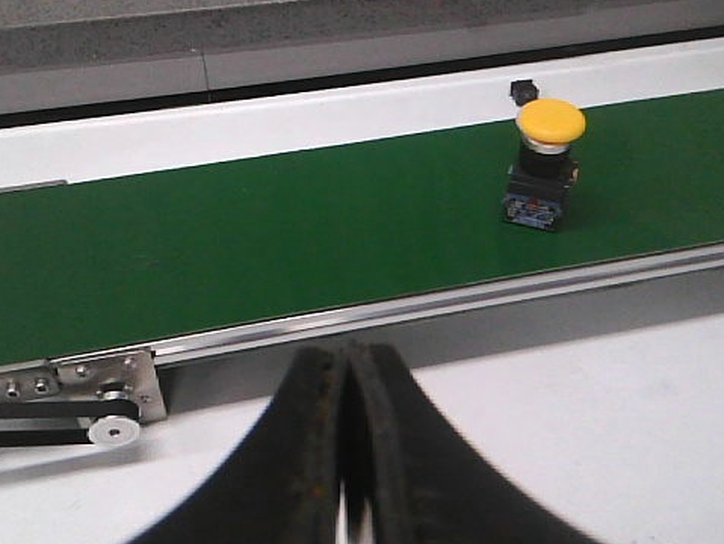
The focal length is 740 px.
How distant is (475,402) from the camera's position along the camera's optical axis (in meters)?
0.461

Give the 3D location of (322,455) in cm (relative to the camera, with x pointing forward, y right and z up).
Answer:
(8.6, -0.4, -2.1)

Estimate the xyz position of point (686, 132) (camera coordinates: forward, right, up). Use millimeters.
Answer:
(526, 228, 99)

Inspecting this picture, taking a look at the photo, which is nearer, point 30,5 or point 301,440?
point 301,440

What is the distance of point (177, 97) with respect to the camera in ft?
2.217

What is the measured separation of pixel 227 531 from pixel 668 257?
0.427m

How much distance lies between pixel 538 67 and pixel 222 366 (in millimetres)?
440

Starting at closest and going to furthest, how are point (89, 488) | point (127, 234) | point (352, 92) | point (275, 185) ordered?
point (89, 488), point (127, 234), point (275, 185), point (352, 92)

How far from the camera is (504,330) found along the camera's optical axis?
49.8cm

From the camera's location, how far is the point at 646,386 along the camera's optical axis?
0.468m

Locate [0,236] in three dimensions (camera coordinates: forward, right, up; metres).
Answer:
(0.461, -0.226, 0.022)

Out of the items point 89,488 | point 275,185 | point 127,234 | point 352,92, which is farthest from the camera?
point 352,92

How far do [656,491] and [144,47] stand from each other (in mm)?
511

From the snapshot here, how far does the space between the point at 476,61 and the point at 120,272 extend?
431mm

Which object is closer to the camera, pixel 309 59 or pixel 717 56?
pixel 309 59

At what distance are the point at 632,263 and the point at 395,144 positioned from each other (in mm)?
178

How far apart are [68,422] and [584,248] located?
1.022ft

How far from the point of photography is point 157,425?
44.9 centimetres

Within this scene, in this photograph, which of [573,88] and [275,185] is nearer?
[275,185]

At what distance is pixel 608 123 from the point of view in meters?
0.535

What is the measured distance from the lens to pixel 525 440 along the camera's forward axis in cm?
44.3

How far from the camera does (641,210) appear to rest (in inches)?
18.57

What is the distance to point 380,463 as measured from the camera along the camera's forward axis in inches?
3.33
